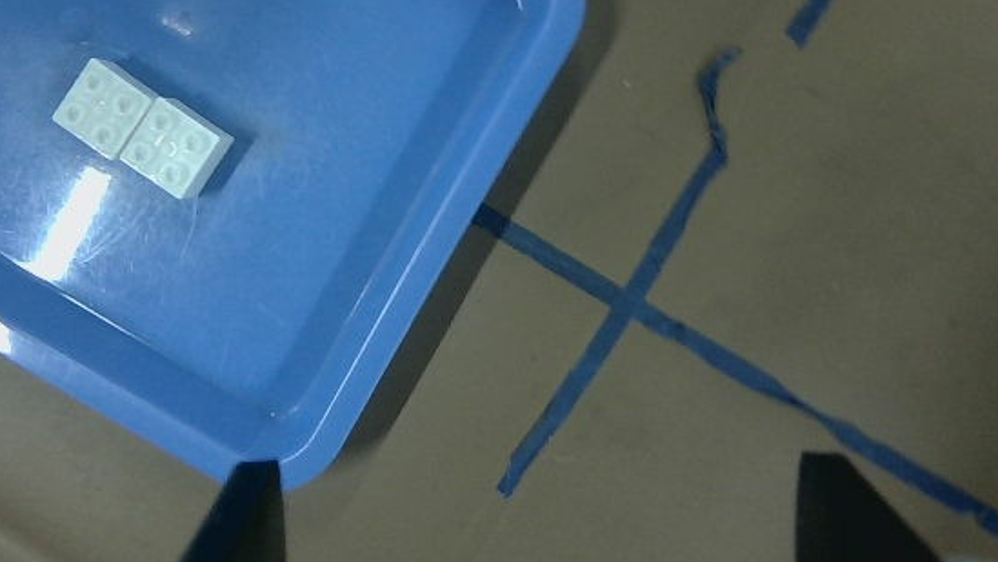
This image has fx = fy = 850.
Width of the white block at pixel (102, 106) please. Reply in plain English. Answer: 1.2 inches wide.
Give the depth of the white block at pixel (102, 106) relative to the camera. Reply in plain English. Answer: The camera is 14.1 inches from the white block at pixel (102, 106).
